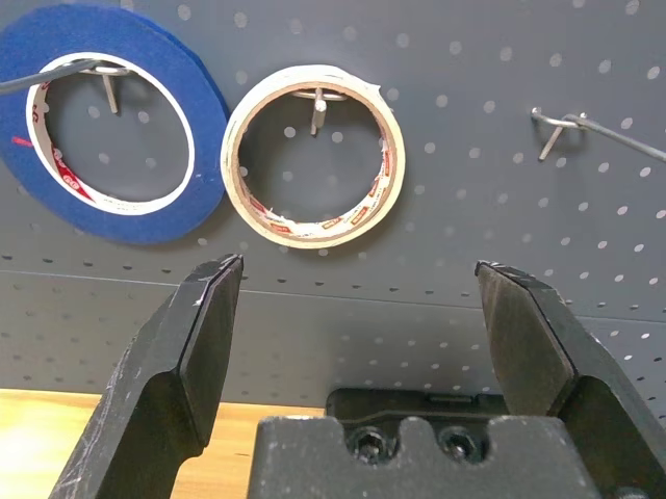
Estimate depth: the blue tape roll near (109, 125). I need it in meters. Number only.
0.203
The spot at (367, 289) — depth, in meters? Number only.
0.268
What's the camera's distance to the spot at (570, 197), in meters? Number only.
0.230
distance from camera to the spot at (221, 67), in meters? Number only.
0.190
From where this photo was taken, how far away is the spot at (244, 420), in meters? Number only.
0.326
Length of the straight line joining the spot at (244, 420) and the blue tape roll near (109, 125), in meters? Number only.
0.238
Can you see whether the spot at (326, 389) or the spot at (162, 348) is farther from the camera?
spot at (326, 389)
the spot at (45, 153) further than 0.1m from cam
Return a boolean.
true
